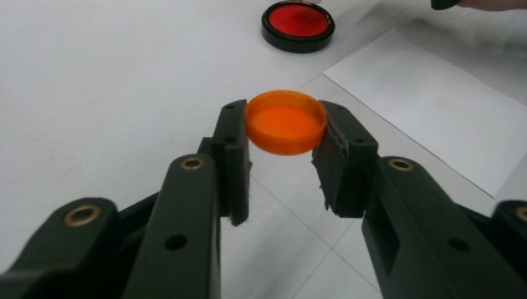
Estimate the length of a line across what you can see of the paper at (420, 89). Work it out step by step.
Real size ≈ 14.9 cm
Opposite edges: (363, 48), (520, 160)
Size in the image = √((520 − 363)² + (160 − 48)²) = 193 px
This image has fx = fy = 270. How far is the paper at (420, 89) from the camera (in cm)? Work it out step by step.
Depth = focal length × real size / size in the image = 270 × 14.9 / 193 = 20.8 cm
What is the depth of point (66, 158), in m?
0.17
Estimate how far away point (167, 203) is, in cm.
6.3
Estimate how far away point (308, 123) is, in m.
0.11
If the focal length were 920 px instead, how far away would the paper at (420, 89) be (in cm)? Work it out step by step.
Depth = focal length × real size / size in the image = 920 × 14.9 / 193 = 71.0 cm
